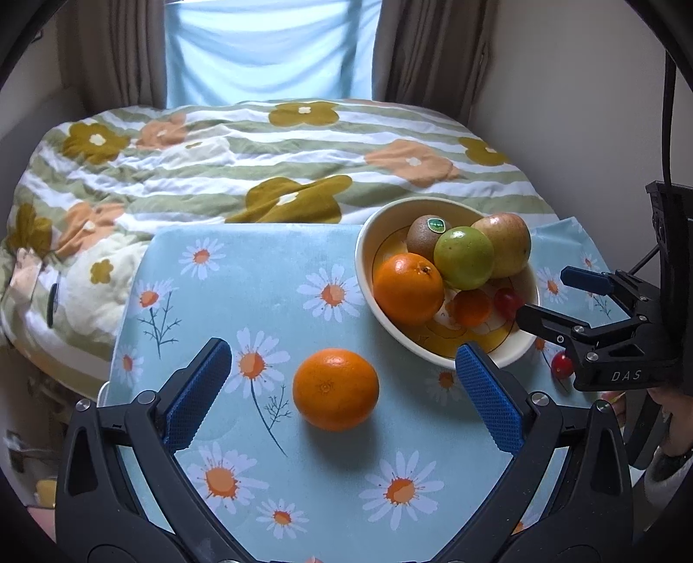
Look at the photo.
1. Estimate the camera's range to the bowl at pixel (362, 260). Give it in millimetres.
around 224 millimetres
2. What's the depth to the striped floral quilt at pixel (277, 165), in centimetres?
around 67.6 centimetres
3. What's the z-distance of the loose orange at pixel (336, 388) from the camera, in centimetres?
around 14.9 centimetres
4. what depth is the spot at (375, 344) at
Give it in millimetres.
around 215 millimetres
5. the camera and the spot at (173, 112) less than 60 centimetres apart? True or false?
false
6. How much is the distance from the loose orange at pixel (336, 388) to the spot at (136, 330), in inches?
around 7.6 inches
